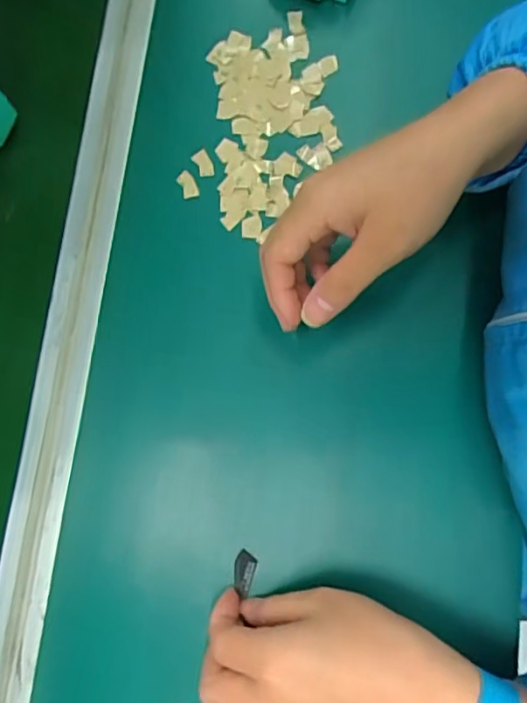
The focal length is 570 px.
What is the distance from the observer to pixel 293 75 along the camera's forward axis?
424 millimetres

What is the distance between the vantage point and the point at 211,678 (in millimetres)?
327

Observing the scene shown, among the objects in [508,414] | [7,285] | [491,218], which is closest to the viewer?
[508,414]

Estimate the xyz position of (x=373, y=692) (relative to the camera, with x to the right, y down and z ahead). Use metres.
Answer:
(0.054, 0.168, 0.285)

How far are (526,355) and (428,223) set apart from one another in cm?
8.2

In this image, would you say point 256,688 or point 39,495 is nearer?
point 256,688

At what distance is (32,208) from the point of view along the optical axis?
41.5 centimetres

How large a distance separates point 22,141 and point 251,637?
0.376 m

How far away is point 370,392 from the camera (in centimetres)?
43.9

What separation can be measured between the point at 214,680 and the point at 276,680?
0.047m

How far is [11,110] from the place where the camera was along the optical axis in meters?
0.404

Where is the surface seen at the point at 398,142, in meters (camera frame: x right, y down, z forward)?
(0.071, -0.109, 0.300)

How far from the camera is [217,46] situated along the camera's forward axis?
0.425 m

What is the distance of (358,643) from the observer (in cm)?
29.4

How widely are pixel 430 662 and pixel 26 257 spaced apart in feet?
1.175

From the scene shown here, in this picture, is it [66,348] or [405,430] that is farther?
[405,430]

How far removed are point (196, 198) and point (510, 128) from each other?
211mm

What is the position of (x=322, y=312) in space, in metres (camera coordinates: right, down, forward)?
(0.033, -0.022, 0.319)

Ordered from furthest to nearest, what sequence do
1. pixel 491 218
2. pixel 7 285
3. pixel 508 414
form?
pixel 7 285 > pixel 491 218 > pixel 508 414

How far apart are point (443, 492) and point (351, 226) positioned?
0.234 meters

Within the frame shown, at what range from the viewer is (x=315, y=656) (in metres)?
0.294

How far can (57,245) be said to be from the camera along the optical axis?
416mm
